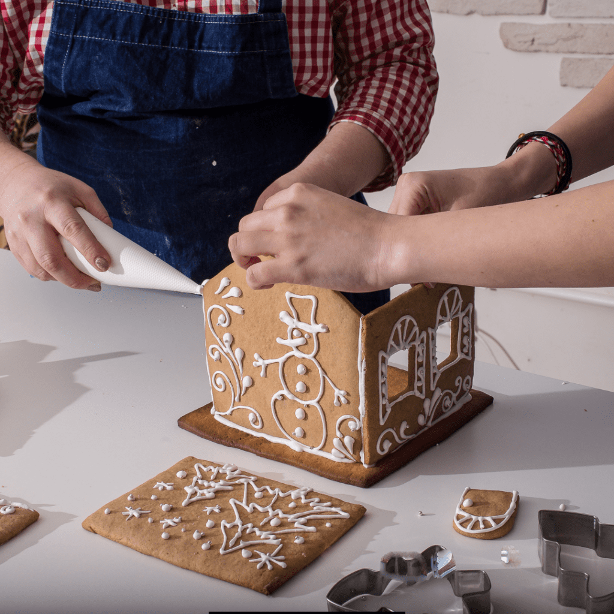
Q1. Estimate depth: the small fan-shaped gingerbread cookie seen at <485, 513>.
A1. 76.2 cm

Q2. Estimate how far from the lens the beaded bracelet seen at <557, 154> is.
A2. 96.5 cm

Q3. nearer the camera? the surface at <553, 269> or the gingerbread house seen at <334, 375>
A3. The surface at <553, 269>

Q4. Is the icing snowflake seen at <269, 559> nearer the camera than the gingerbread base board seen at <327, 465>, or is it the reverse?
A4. The icing snowflake

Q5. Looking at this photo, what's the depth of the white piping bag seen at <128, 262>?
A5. 89.0 cm

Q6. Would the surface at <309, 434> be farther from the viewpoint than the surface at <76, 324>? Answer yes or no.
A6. No

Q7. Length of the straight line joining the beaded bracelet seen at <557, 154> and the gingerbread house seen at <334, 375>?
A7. 31.2 cm

